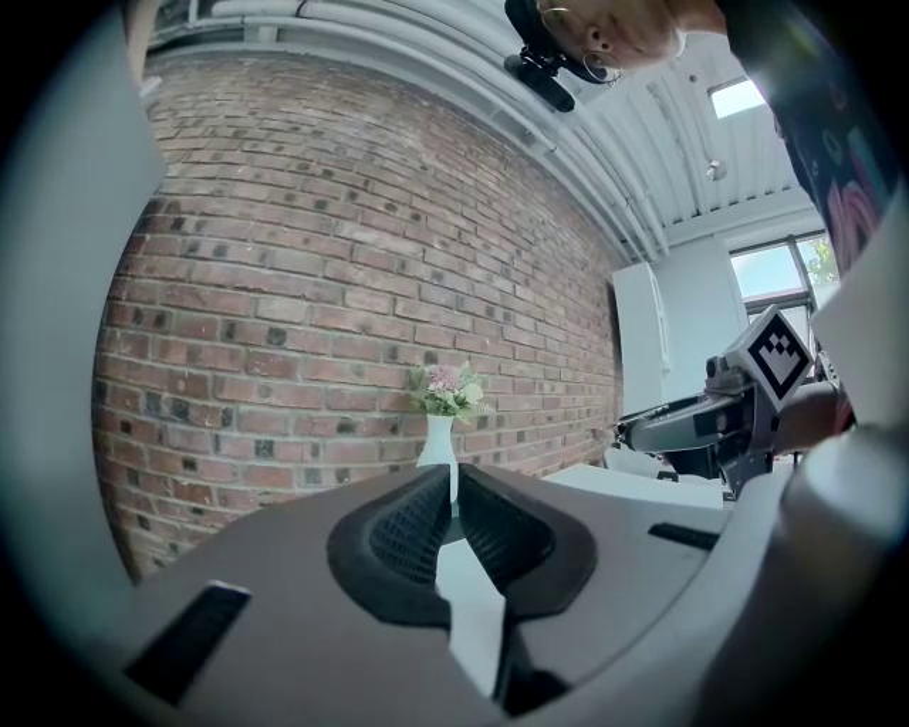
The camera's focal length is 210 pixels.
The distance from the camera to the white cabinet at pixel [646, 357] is 111.5 cm.
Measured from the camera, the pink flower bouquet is 41.1 cm away.
